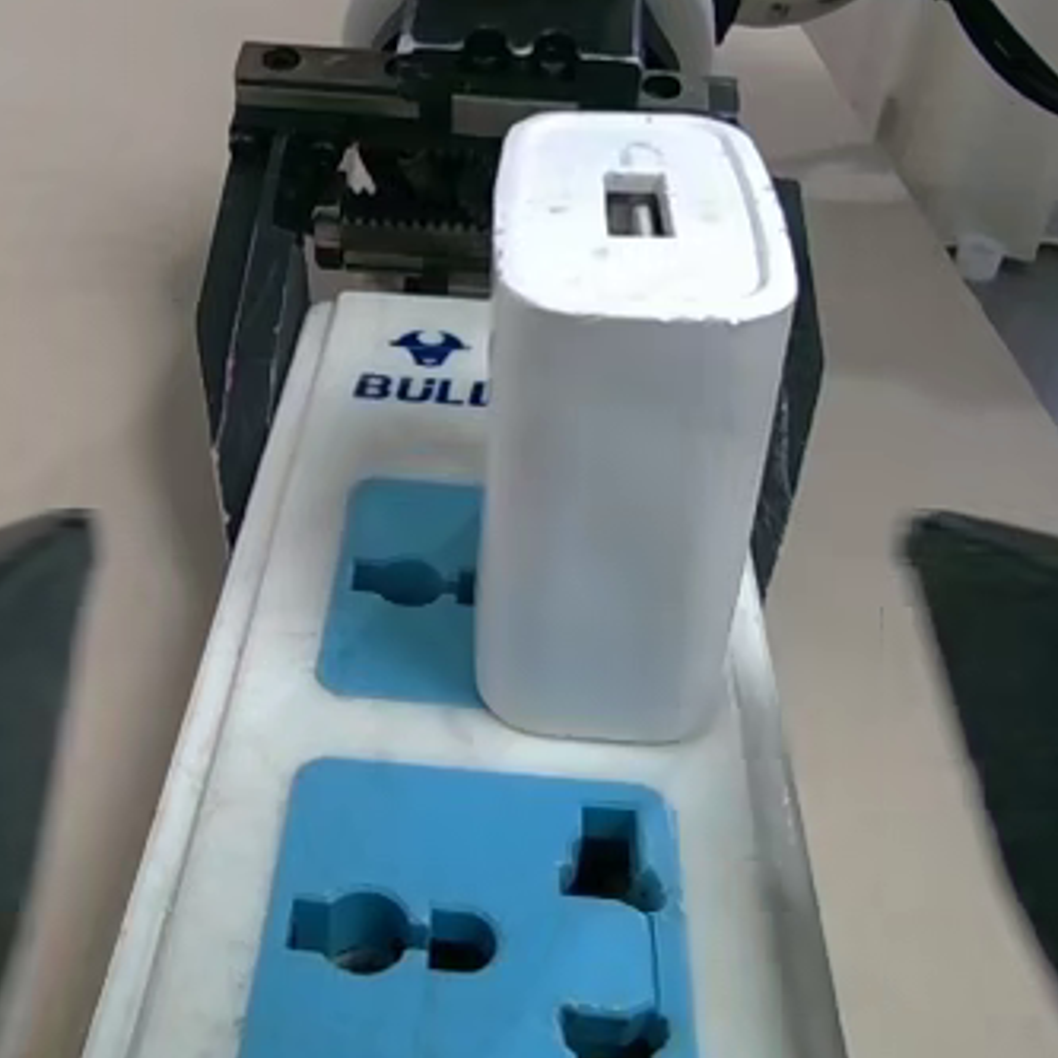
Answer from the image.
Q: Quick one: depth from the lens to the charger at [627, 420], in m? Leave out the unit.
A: 0.101
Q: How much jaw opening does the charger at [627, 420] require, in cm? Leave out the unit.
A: 2.3
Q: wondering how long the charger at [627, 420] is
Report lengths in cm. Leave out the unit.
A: 6.1
